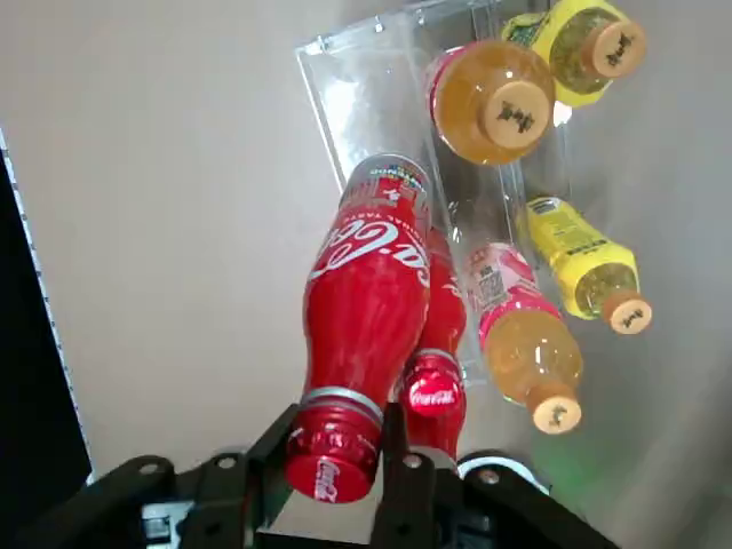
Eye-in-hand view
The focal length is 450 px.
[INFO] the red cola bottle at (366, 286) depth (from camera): 0.16 m
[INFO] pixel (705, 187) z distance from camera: 0.49 m
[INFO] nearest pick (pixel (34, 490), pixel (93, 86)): pixel (93, 86)
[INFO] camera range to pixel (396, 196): 0.21 m
